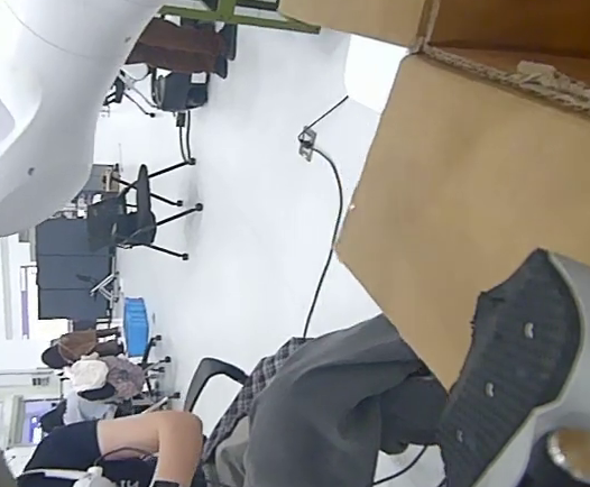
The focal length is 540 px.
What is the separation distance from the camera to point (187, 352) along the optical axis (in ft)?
12.232

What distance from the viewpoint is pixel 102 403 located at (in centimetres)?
392.4

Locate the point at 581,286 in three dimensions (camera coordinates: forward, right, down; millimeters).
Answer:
(91, 45, 7)

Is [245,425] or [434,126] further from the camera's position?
[245,425]

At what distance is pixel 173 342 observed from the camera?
13.422ft

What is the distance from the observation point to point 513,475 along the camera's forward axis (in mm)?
77

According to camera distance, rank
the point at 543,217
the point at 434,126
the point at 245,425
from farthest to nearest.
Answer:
the point at 245,425, the point at 434,126, the point at 543,217

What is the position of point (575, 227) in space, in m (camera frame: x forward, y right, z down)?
(0.191, 0.092, -0.004)

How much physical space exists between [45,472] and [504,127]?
1077 millimetres

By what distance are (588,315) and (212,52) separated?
9.405 feet

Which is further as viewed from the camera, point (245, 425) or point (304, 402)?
point (245, 425)

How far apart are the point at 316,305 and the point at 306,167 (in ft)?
1.790

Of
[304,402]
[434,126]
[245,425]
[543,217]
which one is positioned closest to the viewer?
[543,217]

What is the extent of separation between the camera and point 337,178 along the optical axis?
192.3 centimetres

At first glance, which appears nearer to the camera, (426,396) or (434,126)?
(434,126)

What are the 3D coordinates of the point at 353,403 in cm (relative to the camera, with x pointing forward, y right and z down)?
(78.3, 7.4, 23.5)

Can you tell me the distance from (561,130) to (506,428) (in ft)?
0.483

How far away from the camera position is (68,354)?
4391 mm

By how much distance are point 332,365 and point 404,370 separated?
0.105 m

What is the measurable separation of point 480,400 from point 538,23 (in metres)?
0.276

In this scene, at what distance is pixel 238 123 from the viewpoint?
2.939m

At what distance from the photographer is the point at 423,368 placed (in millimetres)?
819

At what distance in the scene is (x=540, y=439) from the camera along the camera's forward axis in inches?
3.07
